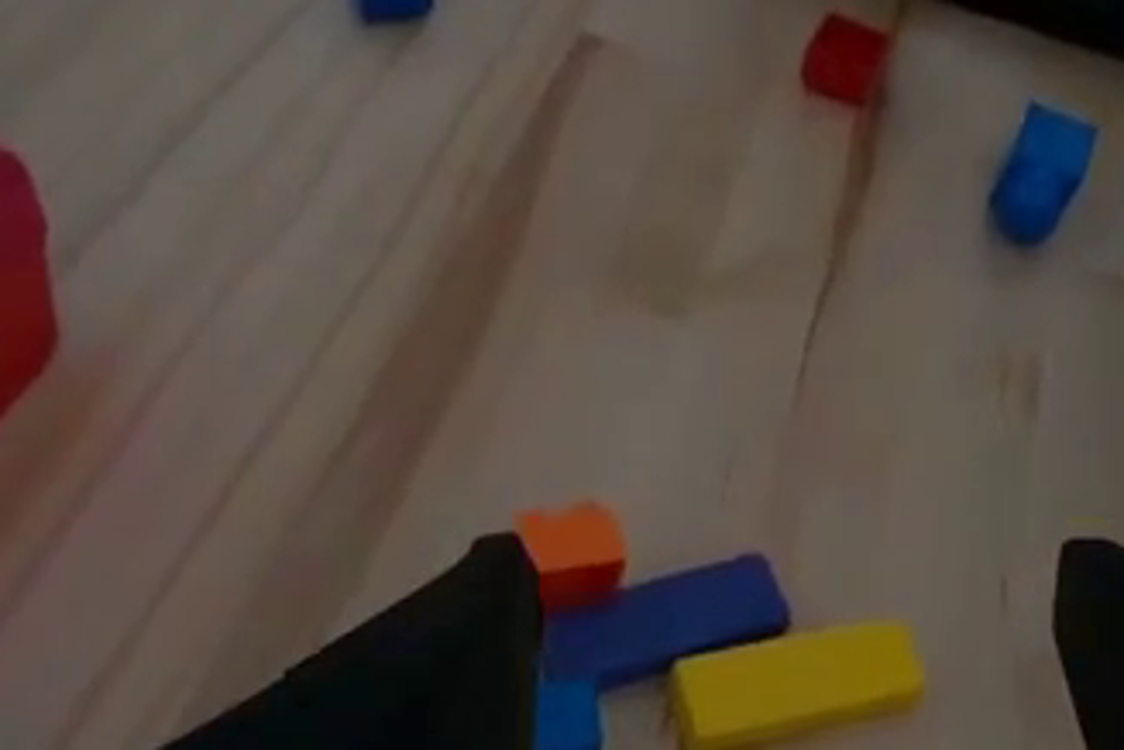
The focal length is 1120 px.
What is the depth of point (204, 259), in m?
0.40
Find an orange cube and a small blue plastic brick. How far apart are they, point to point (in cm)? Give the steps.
Orange cube: pixel (572, 534), depth ≈ 32.6 cm
Small blue plastic brick: pixel (1053, 153), depth ≈ 47.0 cm
Difference across the image ≈ 23.5 cm
Depth difference = 47.0 - 32.6 = 14.4 cm
Total distance = sqrt(difference across the image^2 + depth difference^2) = sqrt(23.5^2 + 14.4^2) = 27.6 cm
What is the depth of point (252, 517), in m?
0.34
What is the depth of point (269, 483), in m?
0.35
